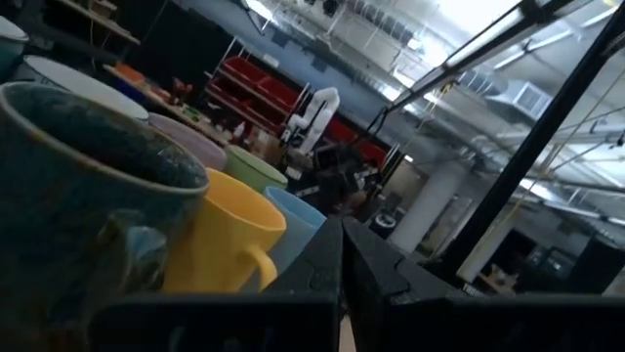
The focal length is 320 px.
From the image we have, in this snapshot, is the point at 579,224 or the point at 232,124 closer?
the point at 232,124

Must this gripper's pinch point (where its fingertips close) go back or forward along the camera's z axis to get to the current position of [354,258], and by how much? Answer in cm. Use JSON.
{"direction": "back", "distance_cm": 2.8}

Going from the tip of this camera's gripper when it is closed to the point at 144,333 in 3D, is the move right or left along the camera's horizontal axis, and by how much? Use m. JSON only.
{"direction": "left", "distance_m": 0.029}

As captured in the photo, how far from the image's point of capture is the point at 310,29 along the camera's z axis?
201.01 inches

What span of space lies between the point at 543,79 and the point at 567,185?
73.26 inches

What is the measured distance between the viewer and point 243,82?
5125mm

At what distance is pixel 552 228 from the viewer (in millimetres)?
4629

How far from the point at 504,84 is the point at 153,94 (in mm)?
3996

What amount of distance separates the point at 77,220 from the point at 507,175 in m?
0.84

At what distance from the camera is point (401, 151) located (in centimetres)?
544.1

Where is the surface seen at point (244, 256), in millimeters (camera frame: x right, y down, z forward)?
(-45, 50, 205)

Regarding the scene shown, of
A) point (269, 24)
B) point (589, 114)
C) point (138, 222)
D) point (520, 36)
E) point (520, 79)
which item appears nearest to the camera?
point (138, 222)

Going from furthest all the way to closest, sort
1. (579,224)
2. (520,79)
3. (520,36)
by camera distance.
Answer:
1. (579,224)
2. (520,79)
3. (520,36)

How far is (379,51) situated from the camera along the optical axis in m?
4.88

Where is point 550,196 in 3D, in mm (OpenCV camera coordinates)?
(3424, 247, 4545)

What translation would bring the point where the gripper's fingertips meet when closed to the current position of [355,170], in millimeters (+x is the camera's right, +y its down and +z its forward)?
(75, -36, 543)

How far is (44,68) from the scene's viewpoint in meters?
0.21

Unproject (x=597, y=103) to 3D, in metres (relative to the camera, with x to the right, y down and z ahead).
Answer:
(2.935, -0.787, 3.249)

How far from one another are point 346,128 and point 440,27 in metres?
2.09

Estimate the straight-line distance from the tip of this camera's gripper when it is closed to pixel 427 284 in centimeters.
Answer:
4.9

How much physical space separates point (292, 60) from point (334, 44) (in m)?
0.76

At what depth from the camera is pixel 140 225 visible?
0.13 meters

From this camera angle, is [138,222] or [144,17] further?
[144,17]

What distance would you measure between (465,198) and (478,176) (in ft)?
1.33

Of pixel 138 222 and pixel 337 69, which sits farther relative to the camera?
pixel 337 69

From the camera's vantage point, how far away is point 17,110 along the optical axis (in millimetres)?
144

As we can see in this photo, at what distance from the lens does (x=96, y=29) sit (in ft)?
12.13
